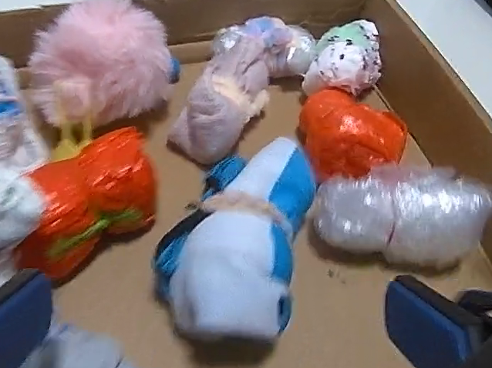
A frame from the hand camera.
What's the minimum gripper opening that fits around the pink fluffy toy?
A: 7.1 cm
B: 14.7 cm

A: 7.1 cm

